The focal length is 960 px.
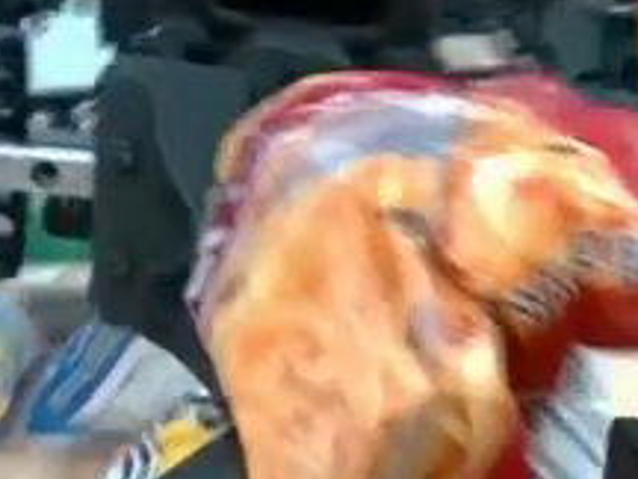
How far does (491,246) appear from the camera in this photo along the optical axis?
9.5cm

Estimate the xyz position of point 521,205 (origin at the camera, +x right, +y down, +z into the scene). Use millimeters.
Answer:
(20, -3, 96)

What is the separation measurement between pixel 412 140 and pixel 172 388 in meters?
0.407

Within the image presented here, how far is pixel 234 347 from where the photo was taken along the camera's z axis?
10.1 cm

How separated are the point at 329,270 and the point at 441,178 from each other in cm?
1.5

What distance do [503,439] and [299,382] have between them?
0.021 meters

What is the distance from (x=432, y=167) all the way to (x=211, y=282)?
0.030 metres

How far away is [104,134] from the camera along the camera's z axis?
195 mm

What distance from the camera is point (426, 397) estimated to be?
9.0 centimetres

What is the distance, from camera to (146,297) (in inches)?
7.84

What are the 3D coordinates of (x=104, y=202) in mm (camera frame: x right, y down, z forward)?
(-43, -7, 199)

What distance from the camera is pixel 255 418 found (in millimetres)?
96

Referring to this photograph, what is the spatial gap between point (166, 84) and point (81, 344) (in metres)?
0.330

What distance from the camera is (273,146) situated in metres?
0.118

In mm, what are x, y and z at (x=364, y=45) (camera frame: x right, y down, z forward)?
(11, -45, 230)

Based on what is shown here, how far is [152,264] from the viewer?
19.7 cm

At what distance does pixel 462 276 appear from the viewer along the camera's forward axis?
95 millimetres
